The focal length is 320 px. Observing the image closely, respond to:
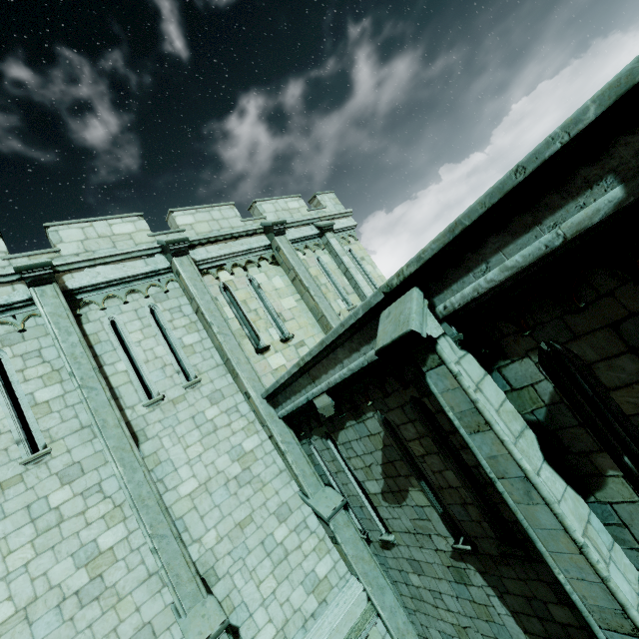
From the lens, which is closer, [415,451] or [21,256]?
[415,451]

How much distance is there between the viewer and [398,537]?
6715 millimetres

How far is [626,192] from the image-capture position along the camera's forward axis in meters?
2.51

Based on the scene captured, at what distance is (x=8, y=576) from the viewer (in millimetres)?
5422

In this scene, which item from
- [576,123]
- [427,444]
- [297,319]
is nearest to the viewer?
[576,123]

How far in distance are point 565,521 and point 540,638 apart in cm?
296

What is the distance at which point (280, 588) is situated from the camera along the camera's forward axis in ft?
22.5

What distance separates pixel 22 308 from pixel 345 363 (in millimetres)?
7522

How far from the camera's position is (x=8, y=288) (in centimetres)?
725

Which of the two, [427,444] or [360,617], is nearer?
[427,444]

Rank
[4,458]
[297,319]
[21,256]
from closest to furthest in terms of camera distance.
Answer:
[4,458] < [21,256] < [297,319]

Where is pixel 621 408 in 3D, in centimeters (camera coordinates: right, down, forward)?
(303, 90, 320)

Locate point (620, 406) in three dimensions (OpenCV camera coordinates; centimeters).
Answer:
(302, 88, 321)

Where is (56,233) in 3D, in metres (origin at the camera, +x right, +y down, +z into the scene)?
(-6.84, -2.24, 8.30)

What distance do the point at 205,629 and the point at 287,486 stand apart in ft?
9.67

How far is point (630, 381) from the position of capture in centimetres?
309

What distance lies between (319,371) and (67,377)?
570cm

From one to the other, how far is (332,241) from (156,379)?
843 centimetres

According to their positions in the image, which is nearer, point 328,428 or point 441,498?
point 441,498

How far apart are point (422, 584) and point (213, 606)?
13.6 ft

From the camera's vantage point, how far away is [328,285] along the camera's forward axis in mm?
12359

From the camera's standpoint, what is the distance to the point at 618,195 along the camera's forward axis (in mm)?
2545

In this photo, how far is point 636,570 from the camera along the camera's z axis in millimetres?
3596
